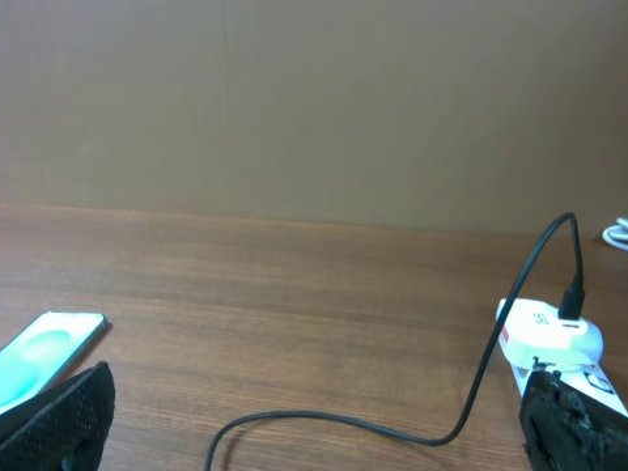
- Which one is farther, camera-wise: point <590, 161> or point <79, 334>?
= point <590, 161>
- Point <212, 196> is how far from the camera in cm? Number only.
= 66.0
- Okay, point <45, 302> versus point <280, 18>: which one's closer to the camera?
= point <45, 302>
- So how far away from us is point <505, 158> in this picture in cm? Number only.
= 57.4
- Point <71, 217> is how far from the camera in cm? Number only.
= 66.0
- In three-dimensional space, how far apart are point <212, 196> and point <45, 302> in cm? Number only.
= 27.8
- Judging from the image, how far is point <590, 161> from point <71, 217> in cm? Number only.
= 75.8
